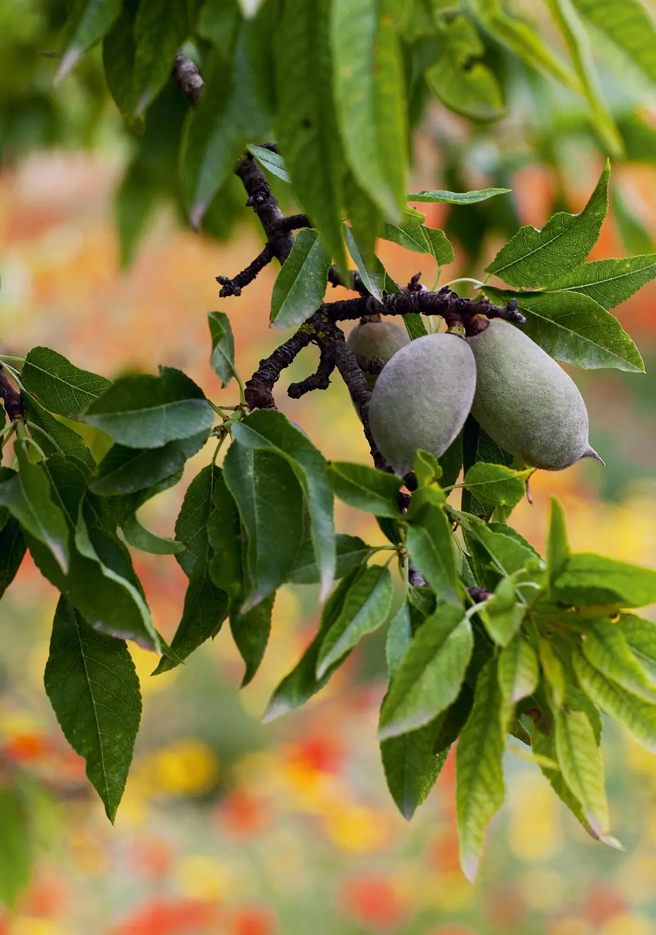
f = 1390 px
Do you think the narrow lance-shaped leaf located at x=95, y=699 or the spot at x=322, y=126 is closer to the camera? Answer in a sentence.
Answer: Comparing how far the narrow lance-shaped leaf located at x=95, y=699 and the spot at x=322, y=126 are from the camera, the nearer is the spot at x=322, y=126.
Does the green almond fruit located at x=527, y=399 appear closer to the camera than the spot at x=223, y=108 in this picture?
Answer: no
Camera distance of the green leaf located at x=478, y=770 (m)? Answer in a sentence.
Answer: The depth of the green leaf located at x=478, y=770 is 0.290 metres.
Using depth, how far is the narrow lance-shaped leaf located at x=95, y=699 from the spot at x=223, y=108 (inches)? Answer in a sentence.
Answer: In the real scene, the narrow lance-shaped leaf located at x=95, y=699 and the spot at x=223, y=108 are separated by 5.6 inches, point to point.
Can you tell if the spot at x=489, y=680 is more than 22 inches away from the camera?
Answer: no
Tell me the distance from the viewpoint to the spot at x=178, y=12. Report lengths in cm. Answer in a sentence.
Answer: The distance from the camera to the spot at x=178, y=12 is 31.8 centimetres.
